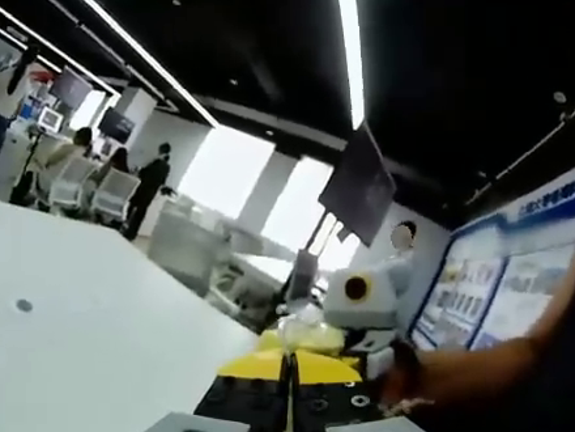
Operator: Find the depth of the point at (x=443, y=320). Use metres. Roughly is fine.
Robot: 2.82 metres
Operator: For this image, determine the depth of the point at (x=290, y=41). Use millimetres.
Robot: 2493 millimetres
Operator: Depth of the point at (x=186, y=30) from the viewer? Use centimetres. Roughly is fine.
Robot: 280 centimetres
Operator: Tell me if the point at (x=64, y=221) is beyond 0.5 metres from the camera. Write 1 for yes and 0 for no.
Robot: 1
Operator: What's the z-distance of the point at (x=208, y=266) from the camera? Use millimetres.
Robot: 1673 millimetres
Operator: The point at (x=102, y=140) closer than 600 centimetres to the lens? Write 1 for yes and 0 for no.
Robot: 1
